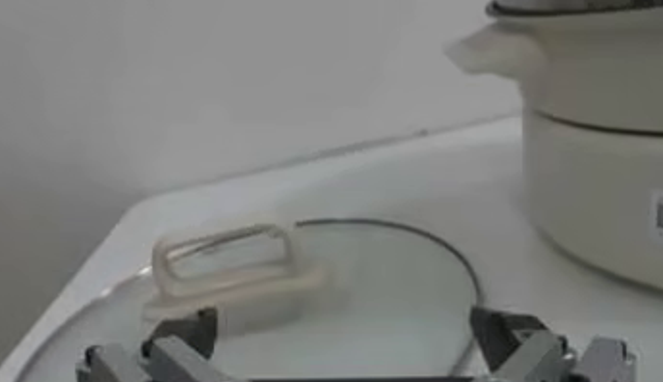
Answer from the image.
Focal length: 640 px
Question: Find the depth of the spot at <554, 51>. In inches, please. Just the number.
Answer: 12.5

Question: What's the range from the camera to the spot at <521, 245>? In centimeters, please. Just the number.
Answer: 40.9

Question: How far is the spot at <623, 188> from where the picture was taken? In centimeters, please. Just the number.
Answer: 30.7

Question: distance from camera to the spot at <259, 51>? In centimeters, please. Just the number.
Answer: 66.4

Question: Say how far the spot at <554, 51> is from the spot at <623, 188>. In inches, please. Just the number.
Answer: 2.9

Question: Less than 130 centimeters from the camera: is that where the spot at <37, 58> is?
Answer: yes

